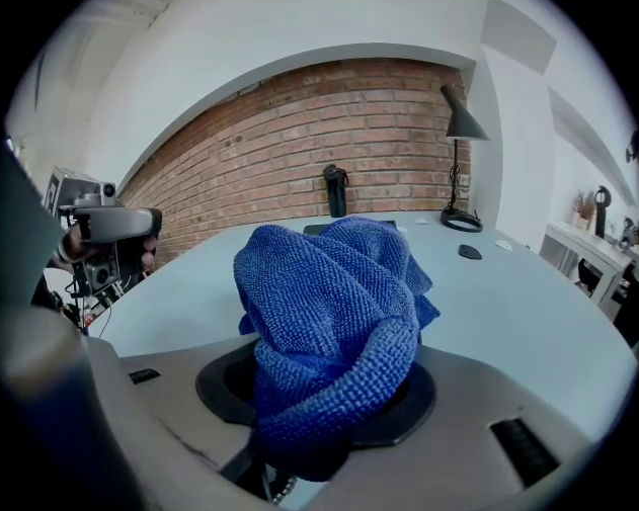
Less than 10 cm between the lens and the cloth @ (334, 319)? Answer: yes
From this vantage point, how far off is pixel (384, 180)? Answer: I'd say 57.7 cm.
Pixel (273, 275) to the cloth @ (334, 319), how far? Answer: Looks like 3.5 cm.
